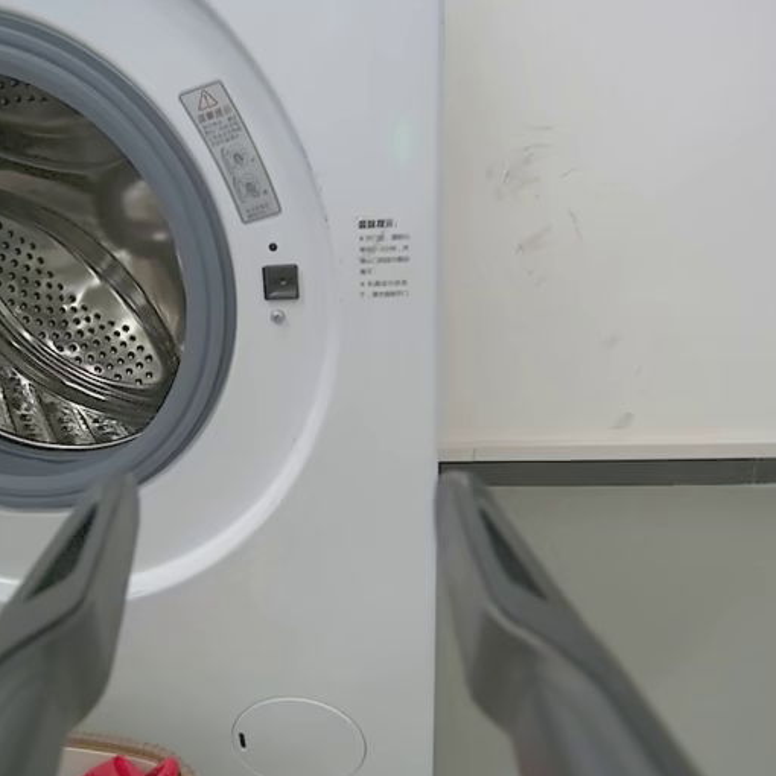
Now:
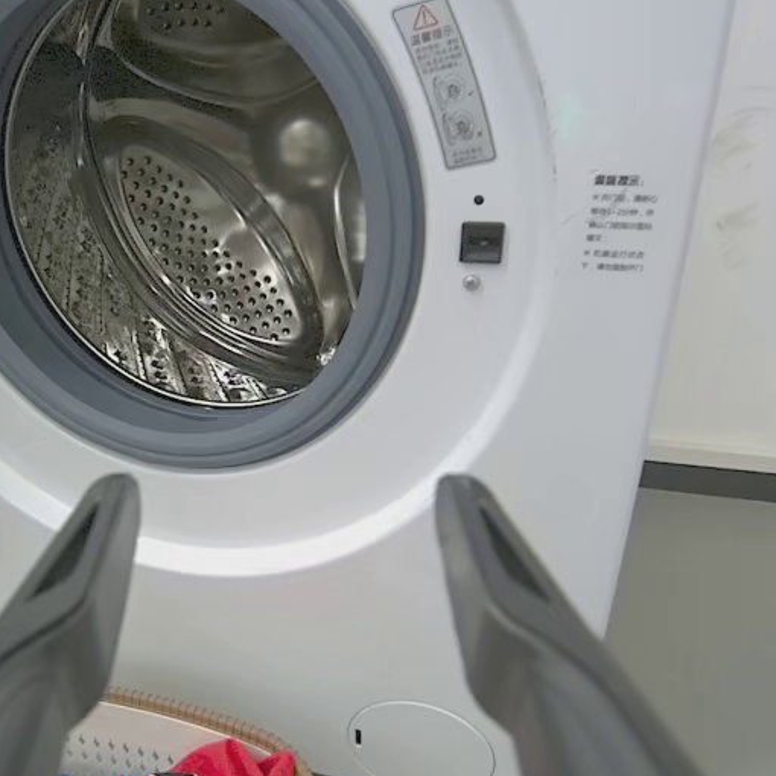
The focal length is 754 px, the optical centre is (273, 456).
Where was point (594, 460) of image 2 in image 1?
[398, 464]
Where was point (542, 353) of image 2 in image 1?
[342, 372]
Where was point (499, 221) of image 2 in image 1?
[292, 263]
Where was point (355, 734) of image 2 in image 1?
[239, 738]
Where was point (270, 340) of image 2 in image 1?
[134, 384]
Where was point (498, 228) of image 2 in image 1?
[292, 269]
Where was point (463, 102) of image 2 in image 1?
[248, 167]
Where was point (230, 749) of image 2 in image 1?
[118, 765]
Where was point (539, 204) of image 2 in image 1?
[321, 247]
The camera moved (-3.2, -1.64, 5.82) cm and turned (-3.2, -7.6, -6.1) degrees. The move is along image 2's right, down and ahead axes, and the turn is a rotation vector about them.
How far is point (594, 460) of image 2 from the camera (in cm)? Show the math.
In image 1: (398, 464)
Lens distortion: small
Without the rotation = (398, 464) rotated by (3.2, 7.6, 6.1) degrees = (504, 441)
Shift in x = 504 − 594 = -90 px
Pixels from centre = 504 − 273 = 231 px
Depth = (focal length × move right − pixels from centre × move ahead) ÷ shift = (754 × (-3.2) − 231 × 5.82) ÷ (-90) = (-2412.8 − 1344.42) ÷ (-90) = -3757.22 ÷ (-90) = 41.7 cm
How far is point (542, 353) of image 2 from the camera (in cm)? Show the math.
In image 1: (342, 372)
Lens distortion: small
Without the rotation = (342, 372) rotated by (3.2, 7.6, 6.1) degrees = (457, 340)
Shift in x = 457 − 542 = -85 px
Pixels from centre = 457 − 273 = 184 px
Depth = (focal length × move right − pixels from centre × move ahead) ÷ shift = (754 × (-3.2) − 184 × 5.82) ÷ (-85) = (-2412.8 − 1070.88) ÷ (-85) = -3483.68 ÷ (-85) = 41.0 cm
